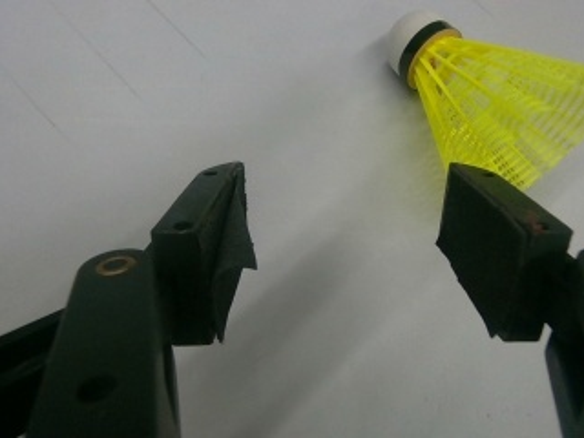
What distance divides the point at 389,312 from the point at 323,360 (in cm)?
2.9

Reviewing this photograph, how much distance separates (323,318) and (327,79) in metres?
0.098

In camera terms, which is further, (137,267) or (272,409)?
(272,409)

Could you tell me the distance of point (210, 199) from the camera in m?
0.089

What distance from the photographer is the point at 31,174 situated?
14.9 cm

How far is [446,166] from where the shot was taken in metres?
0.150

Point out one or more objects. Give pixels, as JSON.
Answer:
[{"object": "shuttlecock", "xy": [495, 101]}]

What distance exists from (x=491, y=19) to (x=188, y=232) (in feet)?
0.607

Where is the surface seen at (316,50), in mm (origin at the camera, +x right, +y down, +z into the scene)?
(11, -73, 171)

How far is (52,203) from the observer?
0.479 feet

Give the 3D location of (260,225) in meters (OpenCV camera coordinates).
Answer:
(-0.011, 0.002, 0.148)

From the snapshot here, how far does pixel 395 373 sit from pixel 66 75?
166 millimetres

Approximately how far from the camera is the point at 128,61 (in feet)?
0.538

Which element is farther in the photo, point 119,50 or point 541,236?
point 119,50

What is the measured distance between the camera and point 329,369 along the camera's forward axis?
0.442 feet

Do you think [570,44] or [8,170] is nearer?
[8,170]

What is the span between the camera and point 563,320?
7.0cm

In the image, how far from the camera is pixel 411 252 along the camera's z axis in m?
0.148
